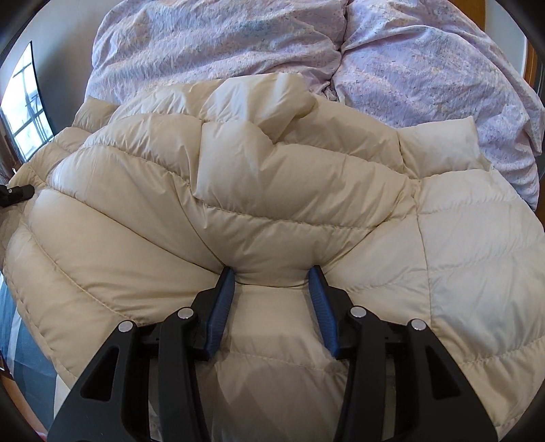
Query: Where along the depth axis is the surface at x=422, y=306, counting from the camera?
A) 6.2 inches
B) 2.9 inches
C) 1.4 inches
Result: B)
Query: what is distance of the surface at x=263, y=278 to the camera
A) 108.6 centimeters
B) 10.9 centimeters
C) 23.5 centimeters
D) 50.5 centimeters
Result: B)
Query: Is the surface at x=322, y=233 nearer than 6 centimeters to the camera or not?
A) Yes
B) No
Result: B)
